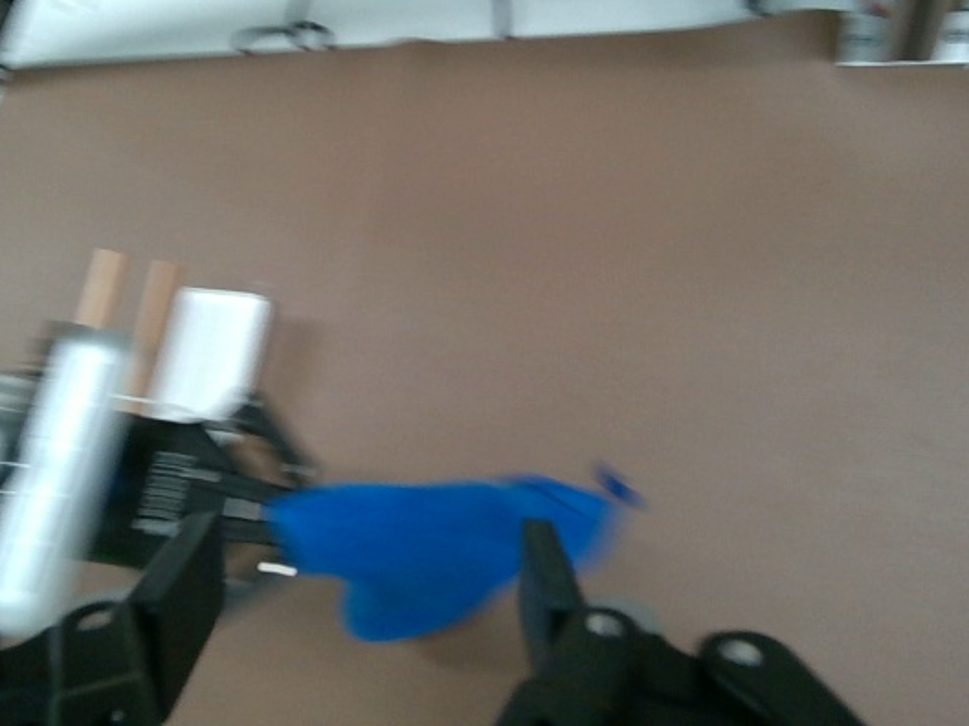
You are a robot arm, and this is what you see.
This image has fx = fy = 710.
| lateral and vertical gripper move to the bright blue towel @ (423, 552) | right: 1 centimeter, down: 3 centimeters |
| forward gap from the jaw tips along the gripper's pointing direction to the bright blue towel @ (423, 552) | 5 centimeters |
